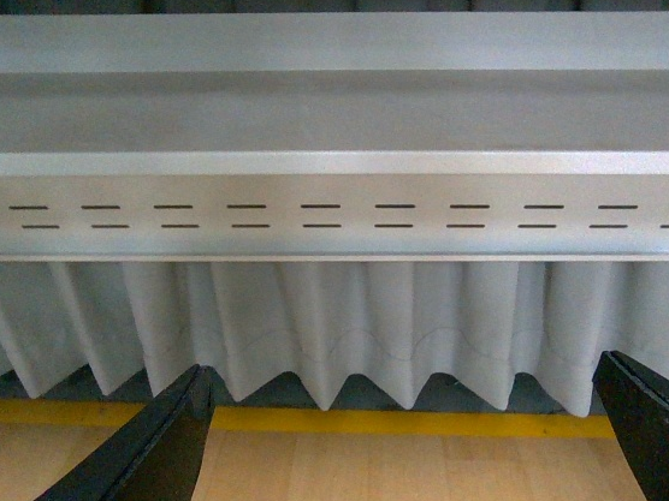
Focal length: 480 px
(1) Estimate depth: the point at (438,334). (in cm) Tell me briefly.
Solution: Close to 76.3 centimetres.
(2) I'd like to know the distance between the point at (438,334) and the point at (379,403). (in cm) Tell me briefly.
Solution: Approximately 17.0 centimetres.
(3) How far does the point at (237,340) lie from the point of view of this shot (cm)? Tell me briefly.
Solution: Somewhere near 75.5 centimetres.
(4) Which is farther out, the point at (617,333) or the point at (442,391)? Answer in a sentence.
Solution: The point at (442,391) is farther.
